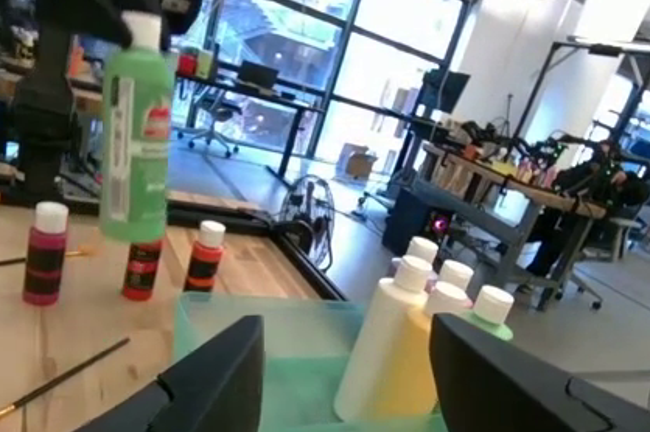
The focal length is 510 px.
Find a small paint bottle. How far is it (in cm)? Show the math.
Position in the image: (45, 241)
Edge pixels: (39, 305), (52, 202)
Span in the image = √((52 − 39)² + (305 − 202)²) = 104 px
Real span ≈ 10.4 cm
Distance = focal length × real span / span in the image = 510 × 10.4 / 104 = 51.0 cm
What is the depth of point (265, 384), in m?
0.489
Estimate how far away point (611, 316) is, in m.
3.986
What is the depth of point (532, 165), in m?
3.461
